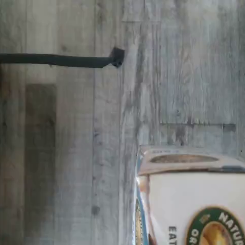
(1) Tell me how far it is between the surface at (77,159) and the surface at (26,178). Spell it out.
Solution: Ninety-six millimetres
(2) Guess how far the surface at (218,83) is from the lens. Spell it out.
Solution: Five hundred twenty-nine millimetres
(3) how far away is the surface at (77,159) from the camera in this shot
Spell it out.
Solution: Five hundred forty-eight millimetres
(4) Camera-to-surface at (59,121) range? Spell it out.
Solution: Five hundred fifty-four millimetres
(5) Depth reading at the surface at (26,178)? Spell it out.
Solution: Five hundred fifty-six millimetres
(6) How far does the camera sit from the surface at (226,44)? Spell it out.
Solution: Five hundred thirty-one millimetres
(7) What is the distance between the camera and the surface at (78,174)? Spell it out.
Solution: Five hundred forty-seven millimetres
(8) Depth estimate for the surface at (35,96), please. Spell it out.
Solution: Five hundred sixty millimetres
